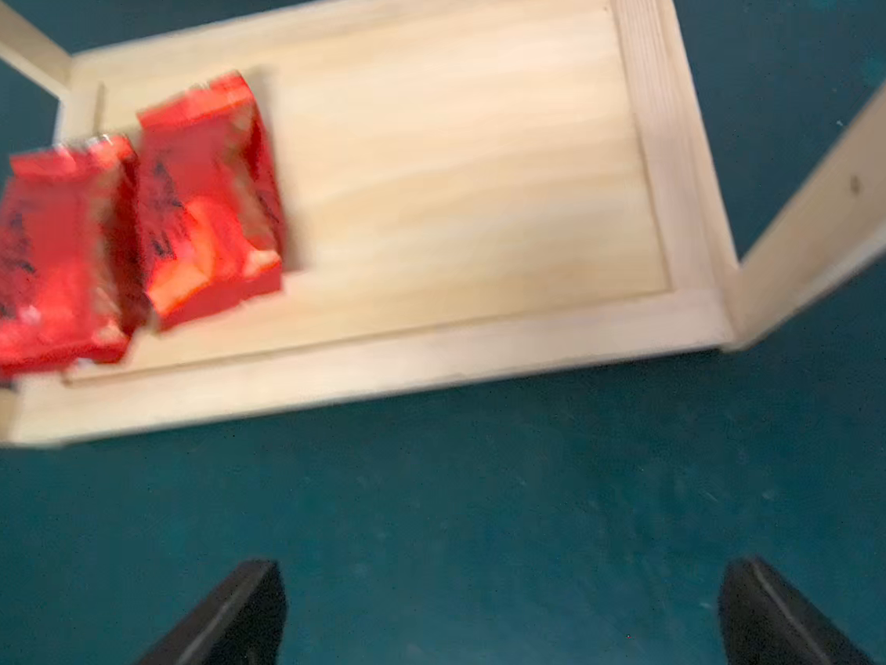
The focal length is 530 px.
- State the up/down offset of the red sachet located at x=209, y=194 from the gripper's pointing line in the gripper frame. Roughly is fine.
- 23 mm up
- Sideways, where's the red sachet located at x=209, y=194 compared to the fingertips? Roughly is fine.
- 121 mm left
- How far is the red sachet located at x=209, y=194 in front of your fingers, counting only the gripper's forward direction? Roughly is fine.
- 156 mm
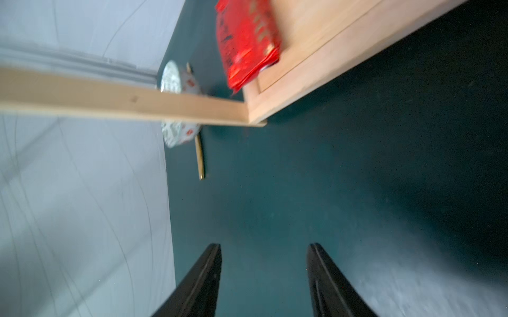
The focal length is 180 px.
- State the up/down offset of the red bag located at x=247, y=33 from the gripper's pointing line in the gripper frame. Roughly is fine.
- 105 mm up
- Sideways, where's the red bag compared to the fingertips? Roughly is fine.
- 10 mm left
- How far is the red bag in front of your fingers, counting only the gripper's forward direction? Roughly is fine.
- 102 mm
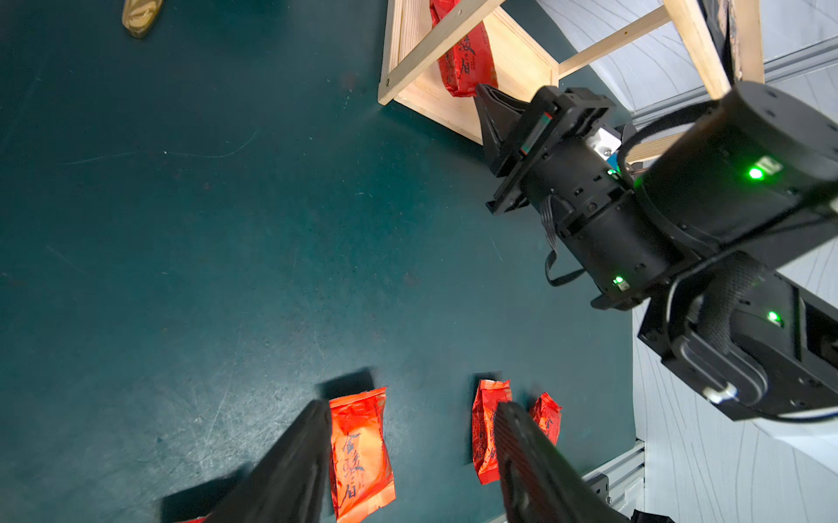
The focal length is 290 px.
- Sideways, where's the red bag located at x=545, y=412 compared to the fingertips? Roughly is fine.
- 177 mm right
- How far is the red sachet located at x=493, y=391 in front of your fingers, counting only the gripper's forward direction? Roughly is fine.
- 180 mm
